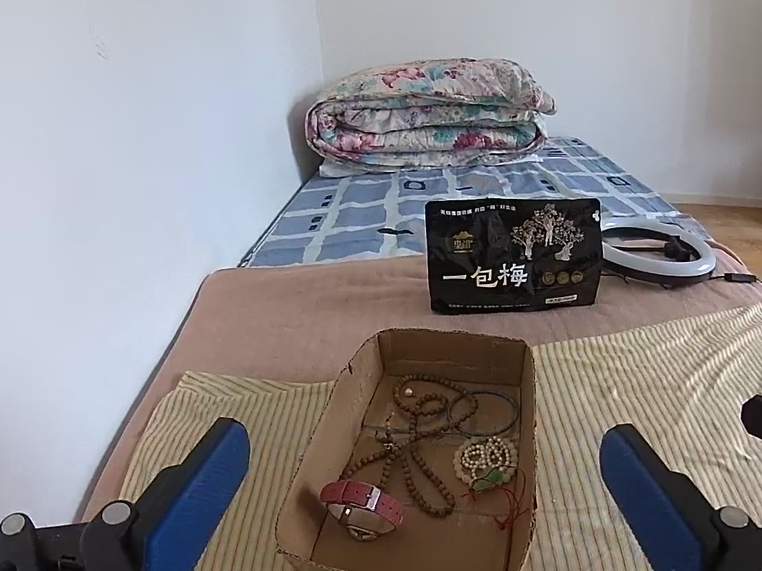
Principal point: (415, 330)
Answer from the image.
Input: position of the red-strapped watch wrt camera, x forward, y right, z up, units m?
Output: 0.272, -0.040, -0.140
